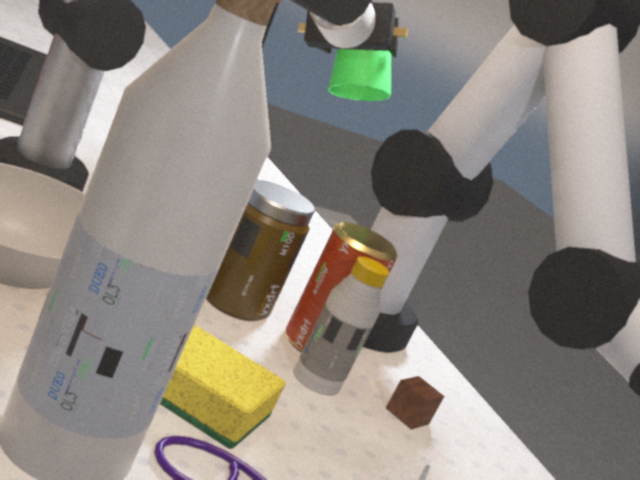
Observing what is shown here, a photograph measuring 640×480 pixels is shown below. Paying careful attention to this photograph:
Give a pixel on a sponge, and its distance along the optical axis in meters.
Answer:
(221,390), 0.649 meters

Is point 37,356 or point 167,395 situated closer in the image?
point 37,356

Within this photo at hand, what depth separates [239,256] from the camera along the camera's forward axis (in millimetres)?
826

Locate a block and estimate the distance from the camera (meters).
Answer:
(414,402), 0.795 meters

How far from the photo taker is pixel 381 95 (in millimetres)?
1165

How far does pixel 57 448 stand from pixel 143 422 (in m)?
0.052

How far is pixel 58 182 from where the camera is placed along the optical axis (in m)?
0.818

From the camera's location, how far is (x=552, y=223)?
6.248m

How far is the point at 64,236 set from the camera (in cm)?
80.7

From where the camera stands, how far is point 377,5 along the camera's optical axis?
1.028 m

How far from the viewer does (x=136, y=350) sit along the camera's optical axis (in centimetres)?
51.1

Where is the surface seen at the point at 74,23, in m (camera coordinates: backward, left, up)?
(-0.827, 0.227, 0.200)

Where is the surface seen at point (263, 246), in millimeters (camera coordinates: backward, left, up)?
(-819, 52, -6)

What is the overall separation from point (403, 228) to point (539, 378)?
264.0 cm

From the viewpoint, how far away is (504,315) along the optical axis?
153.14 inches

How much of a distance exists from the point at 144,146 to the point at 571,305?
1.391 ft

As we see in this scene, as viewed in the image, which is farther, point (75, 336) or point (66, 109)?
point (66, 109)

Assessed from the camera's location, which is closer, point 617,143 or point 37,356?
point 37,356

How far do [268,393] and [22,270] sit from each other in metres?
0.209
